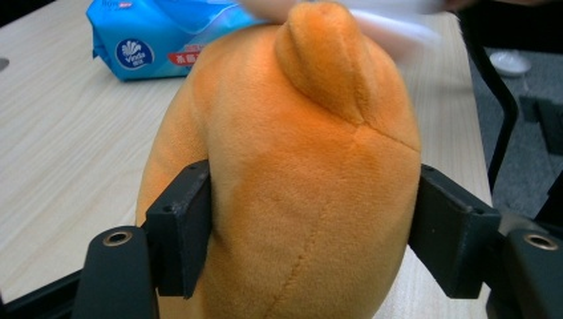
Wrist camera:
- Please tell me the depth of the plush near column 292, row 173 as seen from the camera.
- 7.3 cm
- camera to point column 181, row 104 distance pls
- 10.0 cm
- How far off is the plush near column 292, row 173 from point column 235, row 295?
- 3.7 cm
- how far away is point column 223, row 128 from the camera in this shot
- 7.9 cm
